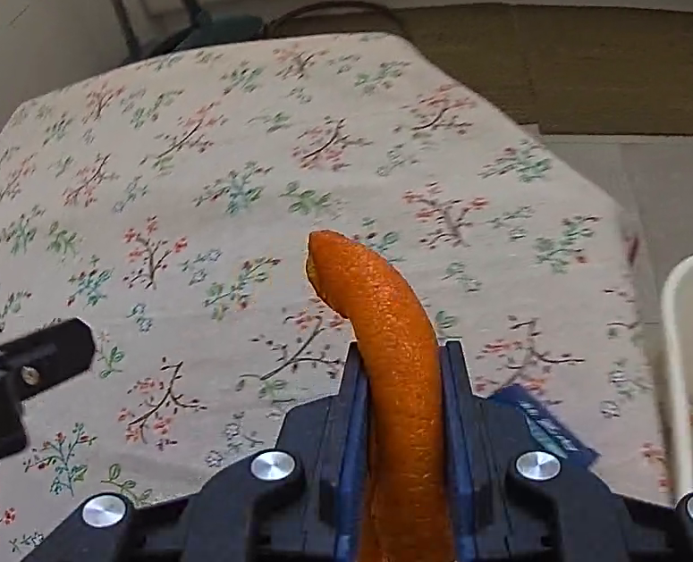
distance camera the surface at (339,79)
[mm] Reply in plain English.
From where the picture was taken, the surface at (339,79) is about 442 mm away.
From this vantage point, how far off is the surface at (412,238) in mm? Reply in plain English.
Relative to the camera, the surface at (412,238) sits at a depth of 343 mm.
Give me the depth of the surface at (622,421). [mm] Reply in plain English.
In camera coordinates, the surface at (622,421) has a depth of 245 mm.
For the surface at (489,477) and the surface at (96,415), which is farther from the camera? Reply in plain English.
Comparing the surface at (96,415) and the surface at (489,477), the more distant object is the surface at (96,415).
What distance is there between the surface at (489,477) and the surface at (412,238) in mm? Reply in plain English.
The surface at (412,238) lies at a distance from the surface at (489,477) of about 275 mm.
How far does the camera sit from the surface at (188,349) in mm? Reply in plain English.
The camera is separated from the surface at (188,349) by 323 mm.
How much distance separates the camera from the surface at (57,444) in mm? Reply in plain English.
The surface at (57,444) sits 300 mm from the camera.
